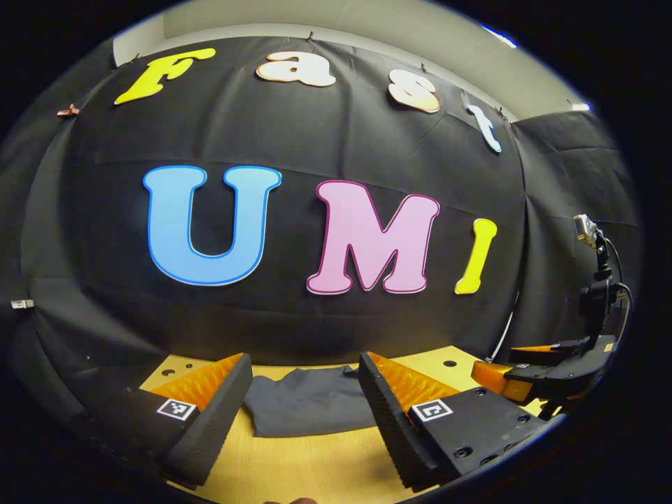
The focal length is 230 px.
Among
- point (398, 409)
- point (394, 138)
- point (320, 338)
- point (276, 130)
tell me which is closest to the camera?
point (398, 409)

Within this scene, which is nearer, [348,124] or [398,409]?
[398,409]

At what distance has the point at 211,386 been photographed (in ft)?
0.278

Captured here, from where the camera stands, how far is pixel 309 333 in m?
0.571

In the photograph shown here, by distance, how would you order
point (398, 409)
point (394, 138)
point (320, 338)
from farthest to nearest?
point (320, 338) > point (394, 138) > point (398, 409)

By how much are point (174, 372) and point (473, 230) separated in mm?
1048

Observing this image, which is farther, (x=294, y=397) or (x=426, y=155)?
(x=426, y=155)

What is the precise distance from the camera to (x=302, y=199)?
18.97 inches

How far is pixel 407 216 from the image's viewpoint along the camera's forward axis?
55.2 centimetres

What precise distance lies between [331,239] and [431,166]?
14.82 inches

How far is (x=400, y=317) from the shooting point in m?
0.626

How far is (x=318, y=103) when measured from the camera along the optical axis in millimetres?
448

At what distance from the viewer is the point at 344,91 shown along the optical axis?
1.504 ft

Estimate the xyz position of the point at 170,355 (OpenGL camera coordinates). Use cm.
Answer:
(-52.7, -38.7, -50.9)

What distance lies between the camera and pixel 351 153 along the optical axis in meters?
0.491

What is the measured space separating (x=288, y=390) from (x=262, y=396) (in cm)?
7.6

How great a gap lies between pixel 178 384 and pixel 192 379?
10 millimetres

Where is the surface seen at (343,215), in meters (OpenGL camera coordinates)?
(0.018, 0.095, -0.508)

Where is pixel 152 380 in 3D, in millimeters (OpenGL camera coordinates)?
(-486, -407, -358)

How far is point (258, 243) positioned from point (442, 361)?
2.439 feet

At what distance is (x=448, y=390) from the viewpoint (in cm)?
8.2

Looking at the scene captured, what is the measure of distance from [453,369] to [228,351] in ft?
2.381

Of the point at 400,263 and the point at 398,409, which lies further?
the point at 400,263
